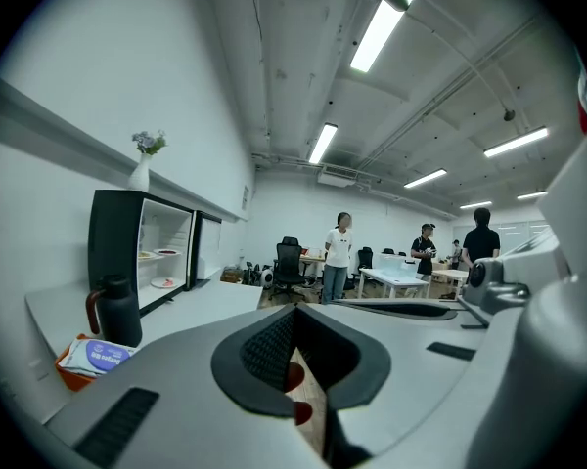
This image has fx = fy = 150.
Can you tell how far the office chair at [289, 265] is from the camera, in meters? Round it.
Looks like 2.82 meters.
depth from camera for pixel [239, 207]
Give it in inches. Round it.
Around 122 inches.
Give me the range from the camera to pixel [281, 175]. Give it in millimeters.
Approximately 4166 millimeters.
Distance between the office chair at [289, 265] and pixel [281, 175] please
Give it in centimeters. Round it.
Approximately 272 centimeters.
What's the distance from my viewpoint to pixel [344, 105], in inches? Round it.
It's roughly 73 inches from the lens.
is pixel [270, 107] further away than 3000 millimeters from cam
Nope.
